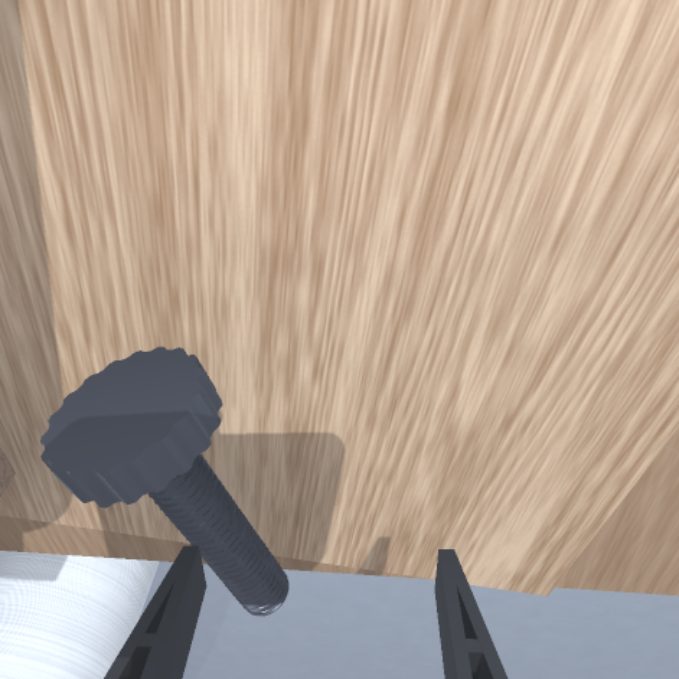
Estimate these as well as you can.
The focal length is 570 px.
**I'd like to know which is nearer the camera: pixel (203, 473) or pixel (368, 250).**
pixel (368, 250)

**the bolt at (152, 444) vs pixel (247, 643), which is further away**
That's pixel (247, 643).

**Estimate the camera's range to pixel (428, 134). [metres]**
Roughly 0.102 m from the viewpoint.

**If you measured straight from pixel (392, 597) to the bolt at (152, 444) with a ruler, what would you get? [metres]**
Just about 1.578 m.

